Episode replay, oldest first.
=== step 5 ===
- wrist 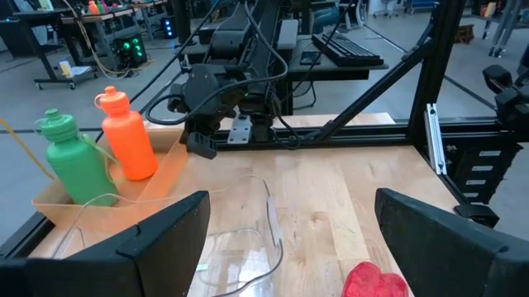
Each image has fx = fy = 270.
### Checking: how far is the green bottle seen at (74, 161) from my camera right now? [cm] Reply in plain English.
Maybe 42.7 cm.

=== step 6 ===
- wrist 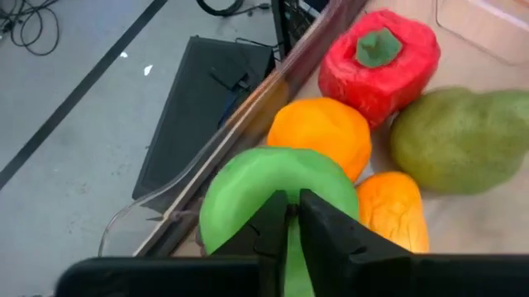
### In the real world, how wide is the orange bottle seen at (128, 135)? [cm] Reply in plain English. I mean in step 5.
7.2 cm

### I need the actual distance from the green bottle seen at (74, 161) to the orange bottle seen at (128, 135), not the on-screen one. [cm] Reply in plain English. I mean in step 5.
Just about 10.8 cm.

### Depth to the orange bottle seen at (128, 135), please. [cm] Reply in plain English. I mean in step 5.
That's 51.4 cm.

